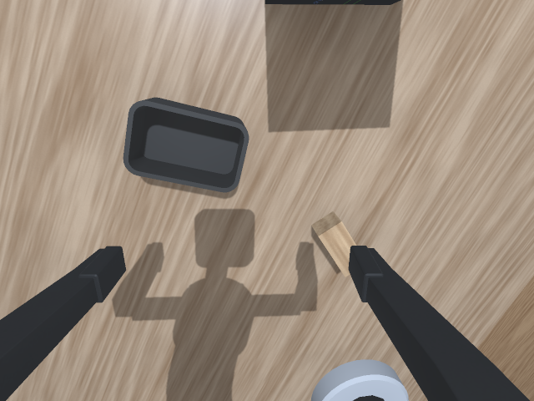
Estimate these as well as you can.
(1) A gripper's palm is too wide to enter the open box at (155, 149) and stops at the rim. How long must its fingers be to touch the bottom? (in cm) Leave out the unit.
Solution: 3.1
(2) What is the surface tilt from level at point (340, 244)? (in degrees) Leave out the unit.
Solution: 0
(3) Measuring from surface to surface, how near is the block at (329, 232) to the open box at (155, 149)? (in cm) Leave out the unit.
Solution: 7.2
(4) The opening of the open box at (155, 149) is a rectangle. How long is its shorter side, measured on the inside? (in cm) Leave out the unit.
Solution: 3.7
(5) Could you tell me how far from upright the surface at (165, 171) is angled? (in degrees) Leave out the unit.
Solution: 0
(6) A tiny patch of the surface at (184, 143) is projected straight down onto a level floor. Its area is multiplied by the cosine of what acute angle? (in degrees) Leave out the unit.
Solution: 0
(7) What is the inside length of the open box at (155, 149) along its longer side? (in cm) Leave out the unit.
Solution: 6.1
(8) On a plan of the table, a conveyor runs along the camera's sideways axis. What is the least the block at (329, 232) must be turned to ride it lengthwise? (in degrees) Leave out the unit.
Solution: 57
